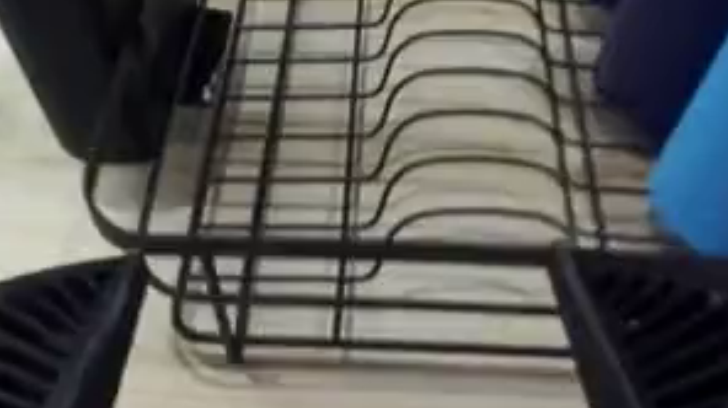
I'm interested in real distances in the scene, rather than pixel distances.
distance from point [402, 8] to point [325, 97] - 0.08 metres.
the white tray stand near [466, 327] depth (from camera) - Not in view.
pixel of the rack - [397, 74]
